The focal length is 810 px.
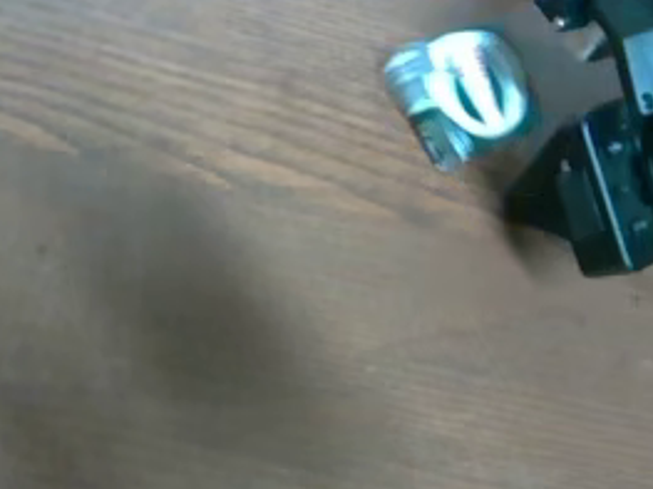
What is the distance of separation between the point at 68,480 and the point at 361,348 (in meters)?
0.141

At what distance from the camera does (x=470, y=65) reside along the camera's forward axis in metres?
0.444

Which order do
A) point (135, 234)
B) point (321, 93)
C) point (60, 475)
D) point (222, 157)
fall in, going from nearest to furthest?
point (60, 475)
point (135, 234)
point (222, 157)
point (321, 93)

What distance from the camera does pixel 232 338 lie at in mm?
353

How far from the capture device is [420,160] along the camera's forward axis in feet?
1.430

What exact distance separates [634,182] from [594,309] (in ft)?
0.336

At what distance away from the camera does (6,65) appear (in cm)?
39.0

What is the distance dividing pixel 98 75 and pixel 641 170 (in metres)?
0.256

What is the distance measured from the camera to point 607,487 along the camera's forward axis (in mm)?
372

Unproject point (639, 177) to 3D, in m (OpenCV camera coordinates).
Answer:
(0.123, -0.026, 0.338)

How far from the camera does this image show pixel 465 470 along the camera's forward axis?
35.6cm

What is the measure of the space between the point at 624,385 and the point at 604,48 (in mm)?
159

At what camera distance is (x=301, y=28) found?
1.506 ft

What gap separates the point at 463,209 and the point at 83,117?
198mm

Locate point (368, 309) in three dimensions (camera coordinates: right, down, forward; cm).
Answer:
(1.8, 3.0, 38.2)

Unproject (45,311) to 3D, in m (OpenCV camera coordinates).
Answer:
(-0.121, 0.029, 0.334)

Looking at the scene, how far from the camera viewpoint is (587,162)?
0.331 m

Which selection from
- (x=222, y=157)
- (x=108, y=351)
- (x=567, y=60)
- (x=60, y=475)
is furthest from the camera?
(x=567, y=60)

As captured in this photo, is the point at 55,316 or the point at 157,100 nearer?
the point at 55,316

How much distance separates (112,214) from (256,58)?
12.8 centimetres

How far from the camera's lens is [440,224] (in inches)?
16.49

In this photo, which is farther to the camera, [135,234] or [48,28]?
[48,28]

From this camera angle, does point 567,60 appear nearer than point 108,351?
No
